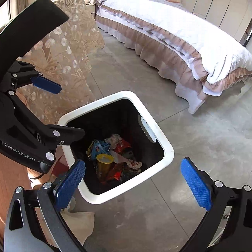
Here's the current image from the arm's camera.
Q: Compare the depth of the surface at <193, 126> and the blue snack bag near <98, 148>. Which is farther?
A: the surface at <193, 126>
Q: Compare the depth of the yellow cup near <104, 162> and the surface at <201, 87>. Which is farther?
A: the surface at <201, 87>
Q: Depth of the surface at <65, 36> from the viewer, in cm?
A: 20.8 centimetres
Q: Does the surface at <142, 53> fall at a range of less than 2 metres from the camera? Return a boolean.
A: true
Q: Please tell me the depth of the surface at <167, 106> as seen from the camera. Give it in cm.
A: 65.9 centimetres
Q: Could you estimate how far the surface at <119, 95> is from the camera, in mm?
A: 288 millimetres
